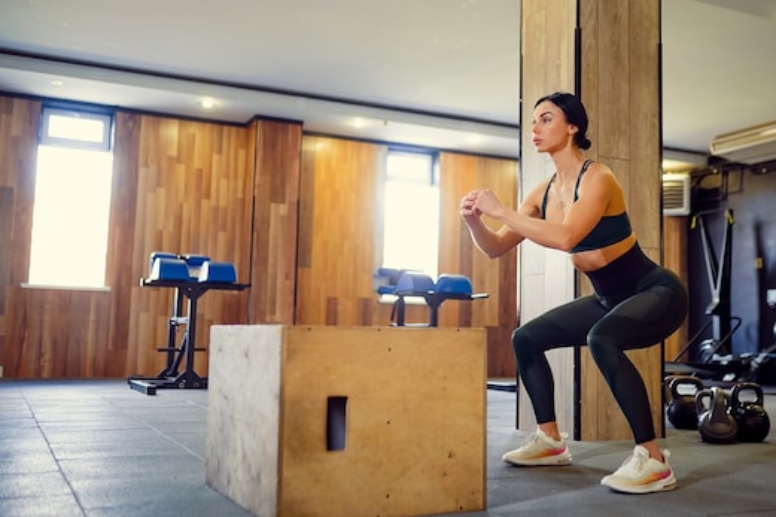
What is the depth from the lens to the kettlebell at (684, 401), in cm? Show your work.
Opposite edges: (685, 375), (686, 429)
Real span parallel to the image plane ≈ 29.1 cm
Apparent span = √((686 − 685)² + (429 − 375)²) = 54 px
Focal length ≈ 790 px
Depth = focal length × real span ÷ apparent span = 790 × 29.1 ÷ 54 = 425.7 cm
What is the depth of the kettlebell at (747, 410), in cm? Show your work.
Opposite edges: (742, 382), (756, 442)
Real span parallel to the image plane ≈ 29.9 cm
Apparent span = √((756 − 742)² + (442 − 382)²) = 62 px
Depth = focal length × real span ÷ apparent span = 790 × 29.9 ÷ 62 = 381.0 cm
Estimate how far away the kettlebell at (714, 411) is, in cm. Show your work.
Opposite edges: (717, 386), (717, 443)
Real span parallel to the image plane ≈ 27.0 cm
Apparent span = 443 − 386 = 57 px
Depth = focal length × real span ÷ apparent span = 790 × 27.0 ÷ 57 = 374.2 cm
